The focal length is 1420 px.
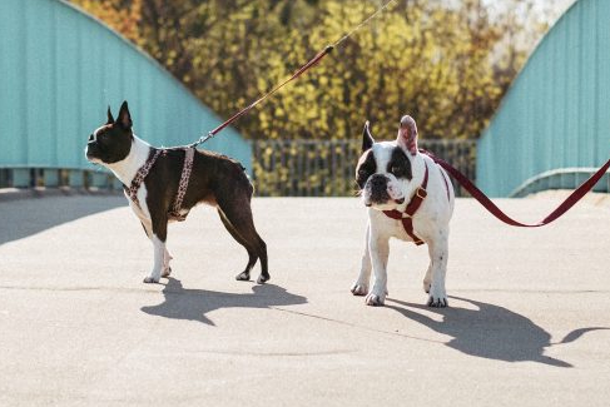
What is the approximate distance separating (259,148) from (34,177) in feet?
69.9

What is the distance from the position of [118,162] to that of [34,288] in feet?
3.02

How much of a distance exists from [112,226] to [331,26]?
83.2ft

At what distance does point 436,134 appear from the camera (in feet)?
107

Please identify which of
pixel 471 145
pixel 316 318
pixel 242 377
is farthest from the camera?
pixel 471 145

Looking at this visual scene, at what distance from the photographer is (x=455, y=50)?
32707 mm

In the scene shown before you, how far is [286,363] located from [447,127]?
29.9 m

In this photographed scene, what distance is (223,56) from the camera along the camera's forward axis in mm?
37477

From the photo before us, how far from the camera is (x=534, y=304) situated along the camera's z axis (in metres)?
4.87

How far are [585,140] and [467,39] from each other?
2213 centimetres

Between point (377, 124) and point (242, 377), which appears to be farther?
point (377, 124)

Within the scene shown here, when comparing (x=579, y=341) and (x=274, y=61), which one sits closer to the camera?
(x=579, y=341)

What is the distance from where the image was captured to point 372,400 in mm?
3176

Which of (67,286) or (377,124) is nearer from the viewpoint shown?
(67,286)

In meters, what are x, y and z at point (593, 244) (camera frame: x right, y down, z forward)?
(1.42, 0.20, 6.99)

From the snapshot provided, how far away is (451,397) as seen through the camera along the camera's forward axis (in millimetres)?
3201

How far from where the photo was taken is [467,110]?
110ft

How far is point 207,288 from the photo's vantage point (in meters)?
5.45

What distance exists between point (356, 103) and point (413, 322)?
27938 millimetres

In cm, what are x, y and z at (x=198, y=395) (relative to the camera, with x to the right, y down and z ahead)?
(-24, 43, 324)

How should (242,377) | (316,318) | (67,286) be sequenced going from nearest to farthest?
(242,377) < (316,318) < (67,286)

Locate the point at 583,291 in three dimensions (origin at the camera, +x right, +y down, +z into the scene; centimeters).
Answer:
(102, 32, 520)

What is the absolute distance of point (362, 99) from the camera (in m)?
32.1
